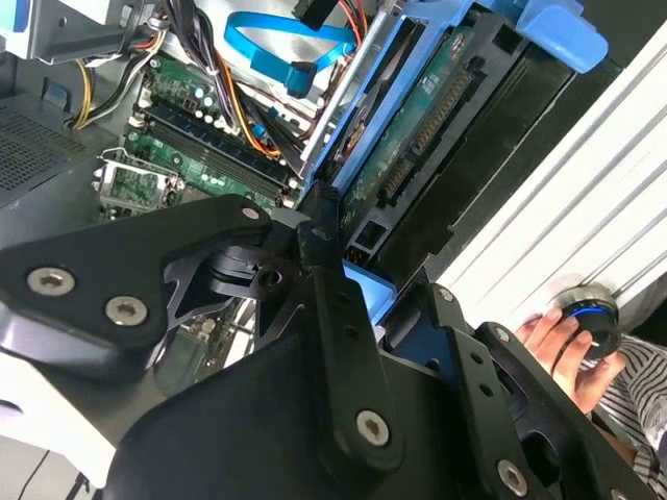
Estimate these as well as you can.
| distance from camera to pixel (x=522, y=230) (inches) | 16 |
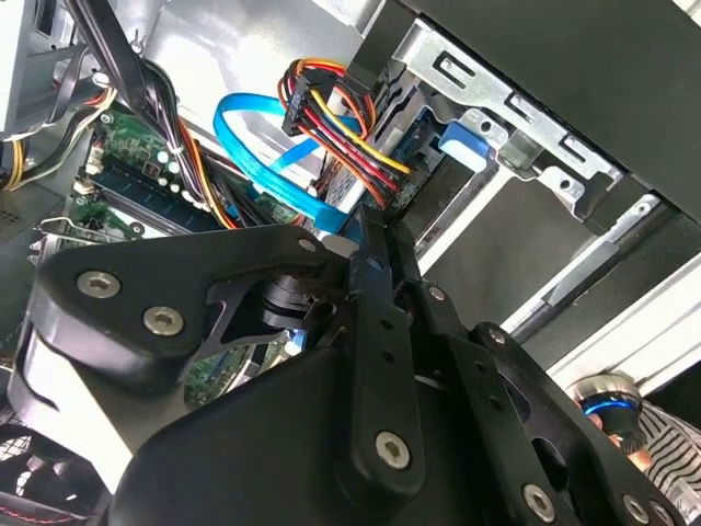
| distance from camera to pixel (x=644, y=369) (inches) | 16 |
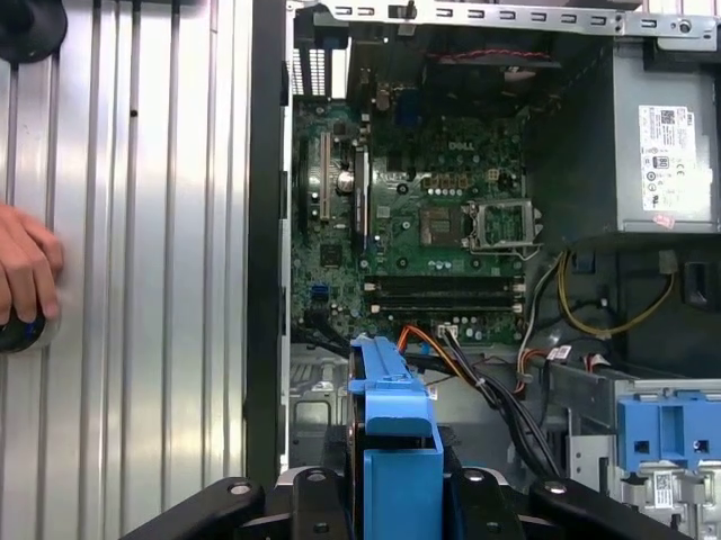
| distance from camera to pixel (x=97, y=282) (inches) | 18 |
